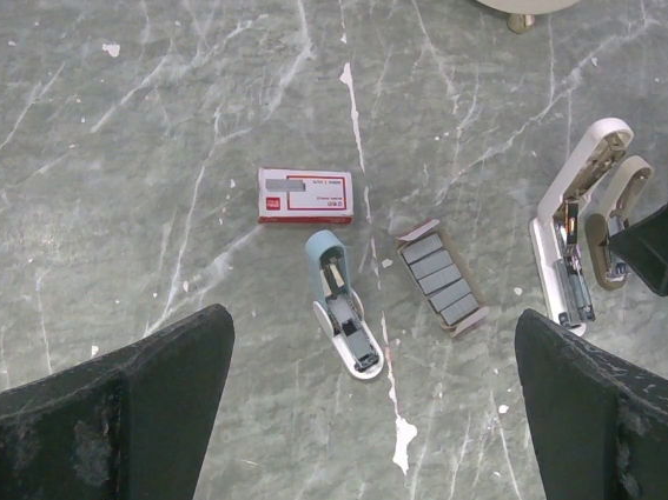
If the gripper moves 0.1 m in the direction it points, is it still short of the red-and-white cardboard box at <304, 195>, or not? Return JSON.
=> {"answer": true}
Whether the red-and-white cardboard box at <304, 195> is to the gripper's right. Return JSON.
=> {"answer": false}
